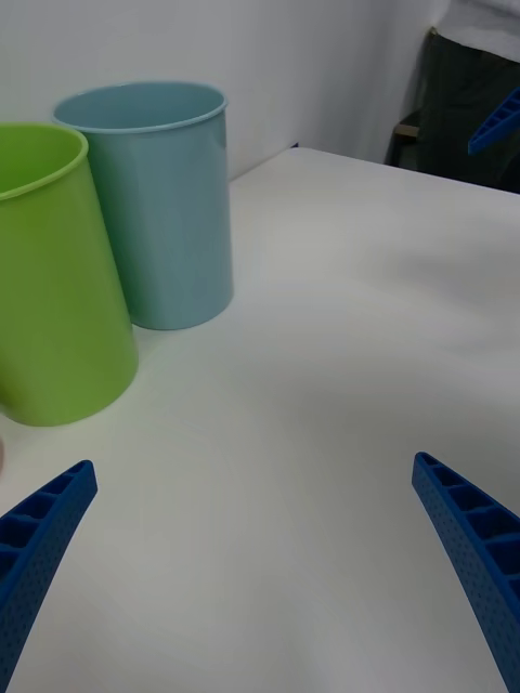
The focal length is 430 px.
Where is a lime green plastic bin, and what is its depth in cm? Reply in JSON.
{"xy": [65, 332], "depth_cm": 34.1}
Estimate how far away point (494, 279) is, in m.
0.55
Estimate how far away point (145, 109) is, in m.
0.46
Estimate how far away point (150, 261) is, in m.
0.43
